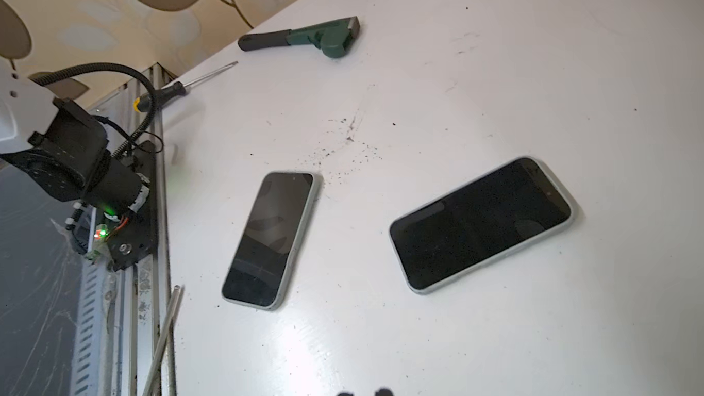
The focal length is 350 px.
Would the phone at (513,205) appear on the right or left if this photo were shown mirrored?
Answer:
left
Were the photo reflected across its vertical midline, where would the phone end up, right or left?
Answer:
left
